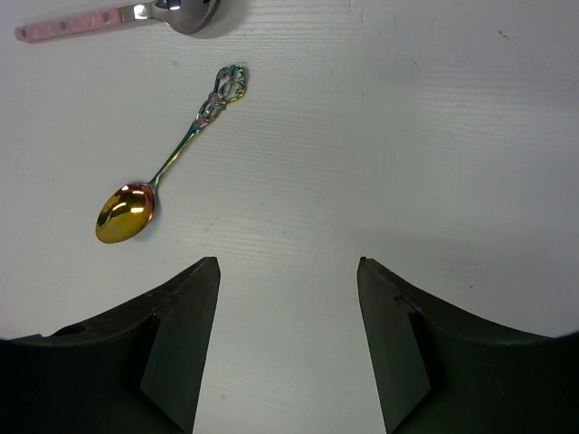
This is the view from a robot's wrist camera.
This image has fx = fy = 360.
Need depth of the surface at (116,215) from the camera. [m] 0.316
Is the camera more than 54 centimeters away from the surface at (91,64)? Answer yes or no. no
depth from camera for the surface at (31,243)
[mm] 400
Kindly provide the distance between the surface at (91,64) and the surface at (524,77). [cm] 33.3
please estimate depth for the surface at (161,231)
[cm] 34.1
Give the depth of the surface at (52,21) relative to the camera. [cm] 30.2
